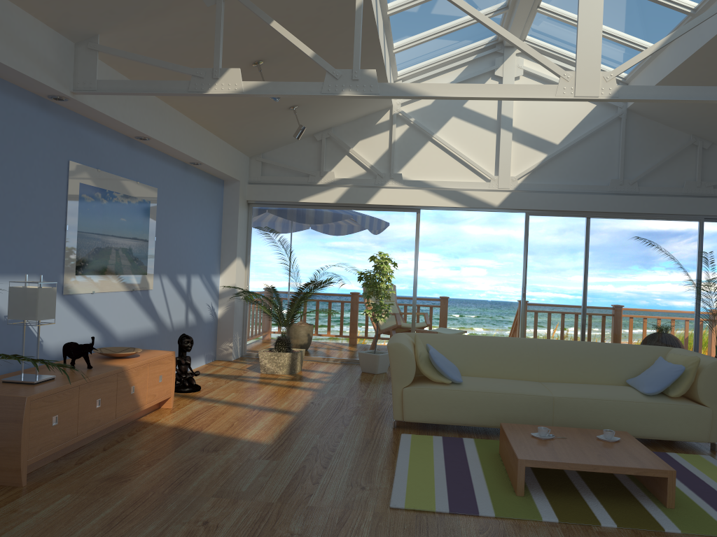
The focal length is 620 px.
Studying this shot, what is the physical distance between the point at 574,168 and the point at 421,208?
1.90m

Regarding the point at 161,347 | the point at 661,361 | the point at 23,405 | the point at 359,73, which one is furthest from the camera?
the point at 161,347

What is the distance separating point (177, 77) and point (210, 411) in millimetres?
2682

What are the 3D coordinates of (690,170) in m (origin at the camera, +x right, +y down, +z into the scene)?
(3.94, -1.17, 7.38)

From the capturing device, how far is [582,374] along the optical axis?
5.05m

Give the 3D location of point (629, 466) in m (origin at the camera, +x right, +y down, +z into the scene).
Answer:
(1.41, 1.03, 3.24)

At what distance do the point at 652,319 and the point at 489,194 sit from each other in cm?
244

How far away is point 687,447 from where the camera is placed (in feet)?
14.7

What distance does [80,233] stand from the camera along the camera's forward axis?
14.8 ft

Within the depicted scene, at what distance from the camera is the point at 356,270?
7836 mm

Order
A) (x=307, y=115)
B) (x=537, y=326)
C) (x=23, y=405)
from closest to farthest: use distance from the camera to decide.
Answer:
(x=23, y=405), (x=307, y=115), (x=537, y=326)

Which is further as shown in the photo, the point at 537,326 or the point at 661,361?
the point at 537,326

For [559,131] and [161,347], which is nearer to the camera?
[161,347]

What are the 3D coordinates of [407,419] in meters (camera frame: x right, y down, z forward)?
(0.36, 1.11, 4.58)

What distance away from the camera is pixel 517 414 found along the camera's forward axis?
14.7ft

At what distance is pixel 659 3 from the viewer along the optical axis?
18.1ft

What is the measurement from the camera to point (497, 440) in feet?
14.3

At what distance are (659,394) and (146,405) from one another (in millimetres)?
3757

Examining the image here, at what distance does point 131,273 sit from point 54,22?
221 cm

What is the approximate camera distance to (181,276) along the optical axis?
21.0 ft

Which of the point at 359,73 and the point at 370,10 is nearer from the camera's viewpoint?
the point at 359,73

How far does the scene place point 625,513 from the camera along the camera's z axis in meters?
3.11

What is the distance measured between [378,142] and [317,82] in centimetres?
403
